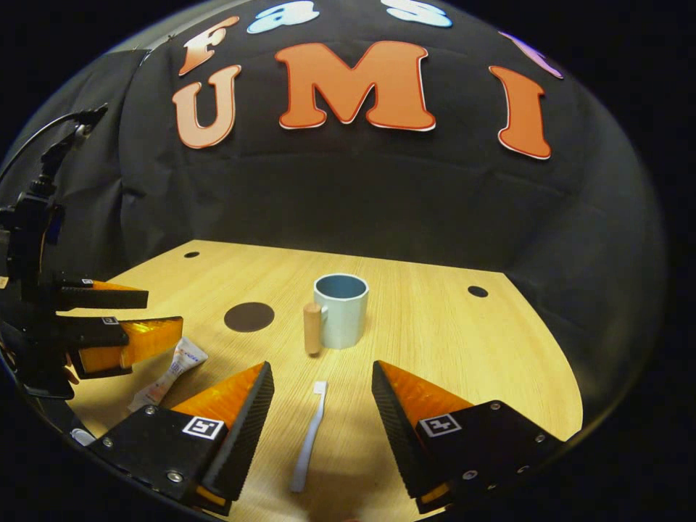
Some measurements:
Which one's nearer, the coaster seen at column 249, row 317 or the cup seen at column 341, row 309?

The cup sits closer.

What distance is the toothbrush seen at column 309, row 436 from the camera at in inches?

Approximately 6.5 in.

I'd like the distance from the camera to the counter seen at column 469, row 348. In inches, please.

About 11.8 in.

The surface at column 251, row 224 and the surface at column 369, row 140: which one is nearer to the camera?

The surface at column 369, row 140 is nearer.

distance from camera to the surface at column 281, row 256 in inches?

Depth: 23.3 in.

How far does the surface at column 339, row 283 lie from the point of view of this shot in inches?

12.9 in.

